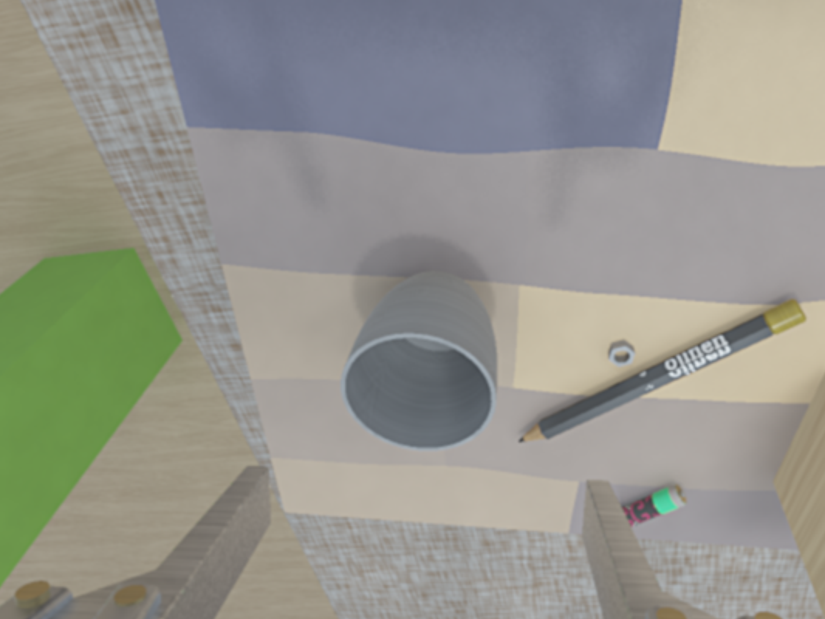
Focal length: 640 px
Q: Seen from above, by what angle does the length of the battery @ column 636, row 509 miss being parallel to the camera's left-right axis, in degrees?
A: 44 deg
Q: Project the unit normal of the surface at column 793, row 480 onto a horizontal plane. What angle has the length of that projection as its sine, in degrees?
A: 90 deg
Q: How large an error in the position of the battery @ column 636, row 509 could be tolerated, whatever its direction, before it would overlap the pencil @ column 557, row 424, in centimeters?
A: 6 centimetres
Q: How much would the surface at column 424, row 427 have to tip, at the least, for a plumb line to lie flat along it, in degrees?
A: 1 deg
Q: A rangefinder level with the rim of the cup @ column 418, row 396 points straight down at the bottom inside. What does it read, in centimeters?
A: 5 centimetres
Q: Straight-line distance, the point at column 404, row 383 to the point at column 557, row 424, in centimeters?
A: 7 centimetres
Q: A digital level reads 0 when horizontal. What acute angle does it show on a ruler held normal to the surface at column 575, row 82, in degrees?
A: 90 deg
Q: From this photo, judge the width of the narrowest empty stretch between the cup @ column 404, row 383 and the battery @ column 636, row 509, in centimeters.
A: 12 centimetres
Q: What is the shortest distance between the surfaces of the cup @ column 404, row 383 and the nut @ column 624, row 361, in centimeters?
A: 5 centimetres
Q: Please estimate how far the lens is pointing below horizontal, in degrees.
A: 54 deg
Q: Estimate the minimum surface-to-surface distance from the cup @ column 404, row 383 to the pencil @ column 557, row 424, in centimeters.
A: 5 centimetres
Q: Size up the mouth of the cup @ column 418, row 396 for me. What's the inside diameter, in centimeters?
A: 5 centimetres
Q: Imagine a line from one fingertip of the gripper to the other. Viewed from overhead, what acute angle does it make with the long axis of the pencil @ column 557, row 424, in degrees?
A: 39 deg
